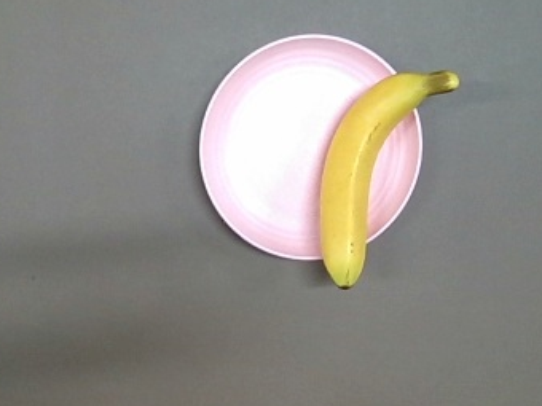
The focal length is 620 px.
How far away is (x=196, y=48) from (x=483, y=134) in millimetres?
272

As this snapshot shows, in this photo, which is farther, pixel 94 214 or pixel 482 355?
pixel 482 355

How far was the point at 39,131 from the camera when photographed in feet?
1.792

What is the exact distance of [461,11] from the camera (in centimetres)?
57.6

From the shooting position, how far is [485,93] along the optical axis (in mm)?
585

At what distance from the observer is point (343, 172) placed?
1.729 ft

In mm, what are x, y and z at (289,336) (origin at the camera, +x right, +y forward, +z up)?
(17, 589, -129)

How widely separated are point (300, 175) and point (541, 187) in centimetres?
22.6

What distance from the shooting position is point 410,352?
602 mm

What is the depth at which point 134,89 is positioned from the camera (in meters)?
0.552

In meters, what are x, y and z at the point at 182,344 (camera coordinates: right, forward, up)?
(-0.085, 0.579, -0.136)

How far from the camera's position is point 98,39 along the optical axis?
1.785ft

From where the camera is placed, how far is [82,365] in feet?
1.872

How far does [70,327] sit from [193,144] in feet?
0.686

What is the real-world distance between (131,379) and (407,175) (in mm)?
321

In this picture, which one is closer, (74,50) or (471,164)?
(74,50)

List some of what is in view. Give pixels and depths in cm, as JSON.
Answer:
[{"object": "banana", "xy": [364, 169], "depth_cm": 53.2}]
